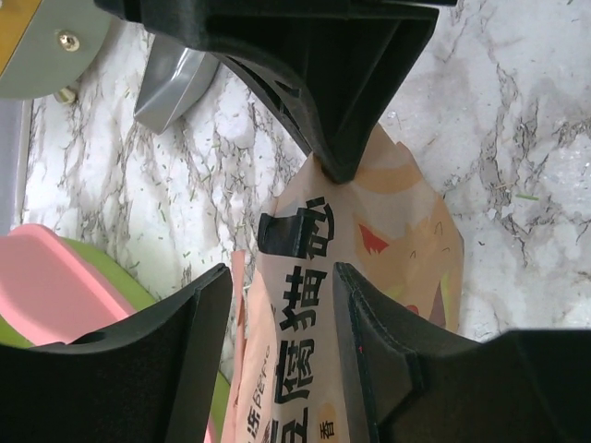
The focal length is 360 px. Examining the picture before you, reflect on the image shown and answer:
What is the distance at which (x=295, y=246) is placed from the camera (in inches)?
6.06

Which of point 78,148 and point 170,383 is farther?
point 78,148

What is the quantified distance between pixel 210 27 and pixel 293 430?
15.1 centimetres

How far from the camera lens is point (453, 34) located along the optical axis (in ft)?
0.98

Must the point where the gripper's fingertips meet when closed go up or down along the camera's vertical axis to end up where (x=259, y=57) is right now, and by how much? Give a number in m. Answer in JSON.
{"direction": "up", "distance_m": 0.061}

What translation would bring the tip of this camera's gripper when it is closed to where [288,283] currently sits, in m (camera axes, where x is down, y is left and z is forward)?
(0.006, -0.003, 0.004)

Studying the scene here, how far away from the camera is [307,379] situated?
0.520ft

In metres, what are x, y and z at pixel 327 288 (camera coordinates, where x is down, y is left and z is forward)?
(0.029, -0.013, 0.167)

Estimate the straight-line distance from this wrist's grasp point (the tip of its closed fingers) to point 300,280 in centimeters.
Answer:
1.1

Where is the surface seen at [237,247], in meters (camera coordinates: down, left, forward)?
(0.022, 0.063, 0.372)

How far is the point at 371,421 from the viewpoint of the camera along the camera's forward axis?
0.08 m

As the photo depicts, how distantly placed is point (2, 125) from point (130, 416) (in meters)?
0.67

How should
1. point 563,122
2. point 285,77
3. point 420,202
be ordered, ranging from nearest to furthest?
point 285,77, point 420,202, point 563,122

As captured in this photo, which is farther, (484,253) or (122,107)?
(122,107)

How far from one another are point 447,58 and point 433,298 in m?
0.20

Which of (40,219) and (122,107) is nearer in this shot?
(122,107)

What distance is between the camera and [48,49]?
422 mm

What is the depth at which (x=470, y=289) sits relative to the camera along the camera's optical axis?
0.919ft

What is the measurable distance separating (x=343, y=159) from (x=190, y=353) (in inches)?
4.17

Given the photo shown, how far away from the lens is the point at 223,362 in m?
0.37

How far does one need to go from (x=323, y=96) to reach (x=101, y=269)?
34.6cm

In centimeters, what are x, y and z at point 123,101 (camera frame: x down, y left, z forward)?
(-16.0, 22.5, 46.1)

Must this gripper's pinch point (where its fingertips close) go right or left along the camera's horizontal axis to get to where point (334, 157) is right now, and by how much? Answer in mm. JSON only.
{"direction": "right", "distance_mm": 23}

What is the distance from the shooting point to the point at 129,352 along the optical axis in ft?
0.20

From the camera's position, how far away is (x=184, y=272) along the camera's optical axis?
398mm

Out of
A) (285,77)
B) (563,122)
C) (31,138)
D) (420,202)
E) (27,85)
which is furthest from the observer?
(31,138)

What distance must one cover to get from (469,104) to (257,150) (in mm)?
199
